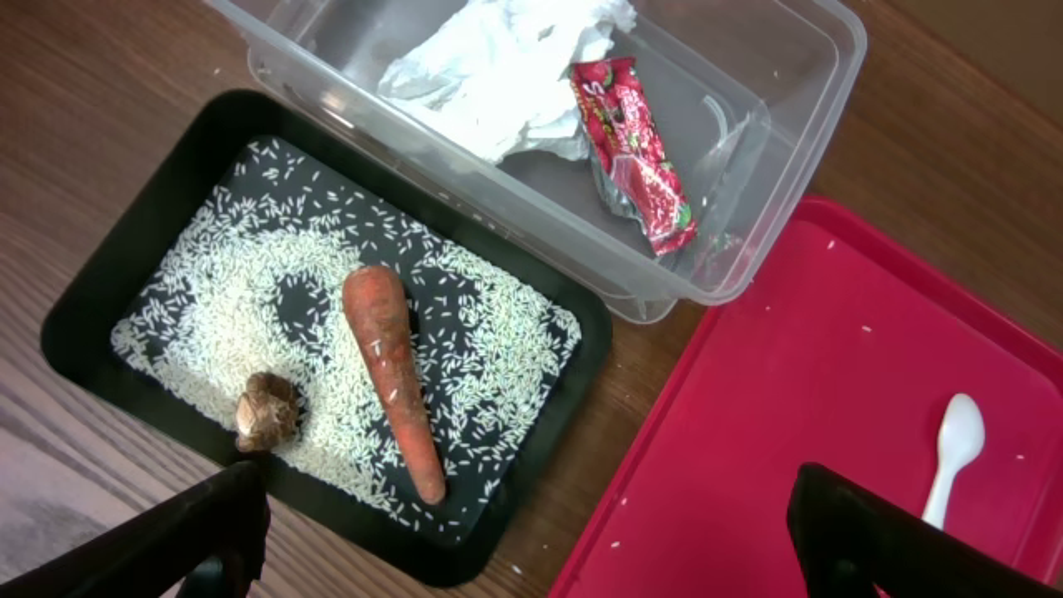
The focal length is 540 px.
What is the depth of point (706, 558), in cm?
34.8
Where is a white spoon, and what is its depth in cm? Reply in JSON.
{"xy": [960, 437], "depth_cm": 37.1}
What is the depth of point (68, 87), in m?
0.33
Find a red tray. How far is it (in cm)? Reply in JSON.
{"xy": [824, 367], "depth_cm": 37.1}
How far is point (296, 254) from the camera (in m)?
0.34
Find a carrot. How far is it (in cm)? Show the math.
Location: (374, 298)
Edge pixels: (366, 267), (413, 484)
Size in the image = √((413 − 366)² + (484 − 267)²) = 222 px
True size ≈ 13.1 cm
Depth = focal length × true size ÷ size in the image = 540 × 13.1 ÷ 222 = 31.9 cm
